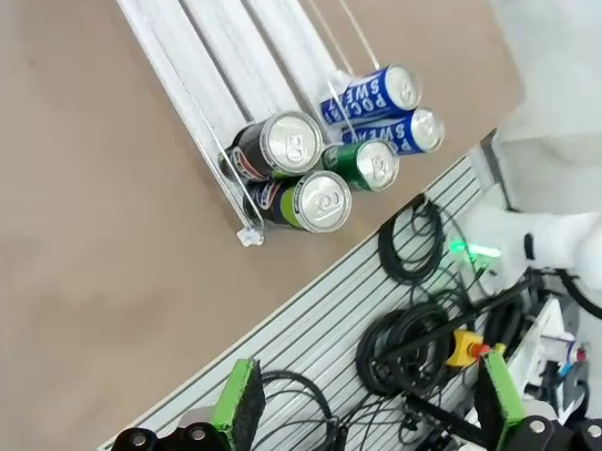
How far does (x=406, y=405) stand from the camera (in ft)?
2.37

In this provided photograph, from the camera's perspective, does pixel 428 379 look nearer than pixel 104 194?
No

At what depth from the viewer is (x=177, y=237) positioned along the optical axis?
1.423ft

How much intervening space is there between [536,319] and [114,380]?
3.369 ft

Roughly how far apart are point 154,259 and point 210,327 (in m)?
0.10

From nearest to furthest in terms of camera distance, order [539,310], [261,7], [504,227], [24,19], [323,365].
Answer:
[24,19] → [261,7] → [323,365] → [504,227] → [539,310]

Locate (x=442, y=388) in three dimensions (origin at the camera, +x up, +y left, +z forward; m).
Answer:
(-0.375, -0.329, 0.834)

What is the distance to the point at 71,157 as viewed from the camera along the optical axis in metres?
0.38

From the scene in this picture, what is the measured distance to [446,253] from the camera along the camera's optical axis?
836 mm

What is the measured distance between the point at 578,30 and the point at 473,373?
4.353 ft

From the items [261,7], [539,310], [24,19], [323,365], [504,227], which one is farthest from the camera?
[539,310]

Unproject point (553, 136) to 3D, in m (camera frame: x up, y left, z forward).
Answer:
(0.420, -1.127, 1.527)

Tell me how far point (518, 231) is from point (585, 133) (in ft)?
3.43

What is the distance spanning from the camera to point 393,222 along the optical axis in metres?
0.74

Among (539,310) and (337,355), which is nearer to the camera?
(337,355)

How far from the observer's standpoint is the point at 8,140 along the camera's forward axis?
1.114ft

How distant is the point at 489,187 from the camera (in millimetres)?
899

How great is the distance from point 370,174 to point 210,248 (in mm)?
201

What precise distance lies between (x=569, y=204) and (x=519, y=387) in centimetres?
116.8

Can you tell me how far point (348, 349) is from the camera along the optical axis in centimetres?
72.3

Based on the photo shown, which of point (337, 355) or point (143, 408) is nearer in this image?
point (143, 408)

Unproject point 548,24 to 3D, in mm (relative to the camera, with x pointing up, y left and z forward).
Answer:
(832, -978, 1259)

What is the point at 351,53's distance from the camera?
20.80 inches
